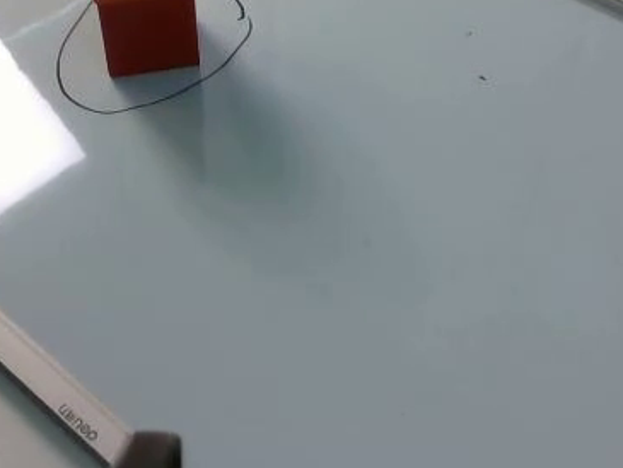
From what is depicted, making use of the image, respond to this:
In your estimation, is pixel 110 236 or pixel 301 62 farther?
pixel 301 62

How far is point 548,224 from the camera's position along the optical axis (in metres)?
0.49

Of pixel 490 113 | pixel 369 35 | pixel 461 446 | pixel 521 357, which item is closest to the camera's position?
pixel 461 446

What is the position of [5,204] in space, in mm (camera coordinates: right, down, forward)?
(-148, -14, 494)

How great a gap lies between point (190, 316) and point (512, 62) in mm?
240

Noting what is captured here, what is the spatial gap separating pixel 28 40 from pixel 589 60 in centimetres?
30.9

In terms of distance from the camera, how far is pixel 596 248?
1.598ft

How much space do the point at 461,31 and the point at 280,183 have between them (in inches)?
6.16

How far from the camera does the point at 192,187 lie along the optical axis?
504 millimetres

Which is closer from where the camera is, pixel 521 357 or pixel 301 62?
pixel 521 357

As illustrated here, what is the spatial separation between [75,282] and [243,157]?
4.30 inches

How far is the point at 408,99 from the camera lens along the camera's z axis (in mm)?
551

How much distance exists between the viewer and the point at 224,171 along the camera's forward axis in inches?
20.14

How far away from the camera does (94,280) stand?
463 mm

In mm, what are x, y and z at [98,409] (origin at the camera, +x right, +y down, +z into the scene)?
(-87, 71, 418)

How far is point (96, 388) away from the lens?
0.42 meters

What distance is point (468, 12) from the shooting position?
60.2cm

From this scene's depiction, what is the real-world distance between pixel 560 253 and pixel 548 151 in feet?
0.22

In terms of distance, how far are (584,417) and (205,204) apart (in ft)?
0.64

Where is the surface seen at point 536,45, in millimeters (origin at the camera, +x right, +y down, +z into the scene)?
(123, -104, 585)

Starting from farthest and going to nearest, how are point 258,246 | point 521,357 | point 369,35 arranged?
point 369,35 → point 258,246 → point 521,357

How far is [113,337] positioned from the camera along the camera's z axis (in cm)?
44.3

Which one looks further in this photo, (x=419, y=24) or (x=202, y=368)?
(x=419, y=24)
